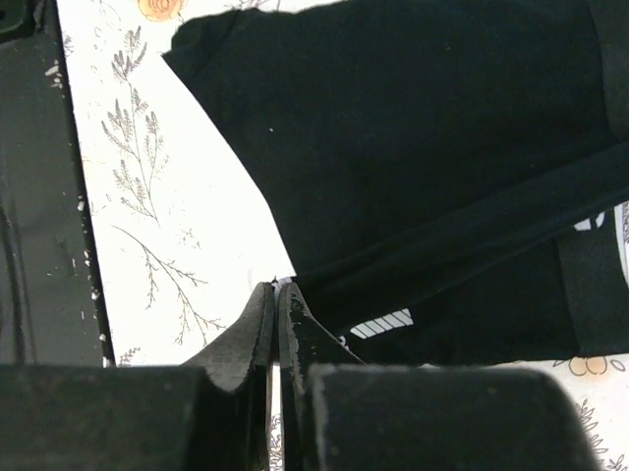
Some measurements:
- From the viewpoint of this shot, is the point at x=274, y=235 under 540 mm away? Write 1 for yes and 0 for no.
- 1
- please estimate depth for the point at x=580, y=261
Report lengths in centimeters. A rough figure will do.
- 20 cm.
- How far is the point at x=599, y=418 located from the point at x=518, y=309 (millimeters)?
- 62 mm.
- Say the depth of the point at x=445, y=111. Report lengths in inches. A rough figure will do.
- 8 in.
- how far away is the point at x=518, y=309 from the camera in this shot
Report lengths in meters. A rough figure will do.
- 0.20 m.
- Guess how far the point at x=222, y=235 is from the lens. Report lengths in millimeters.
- 217 mm.
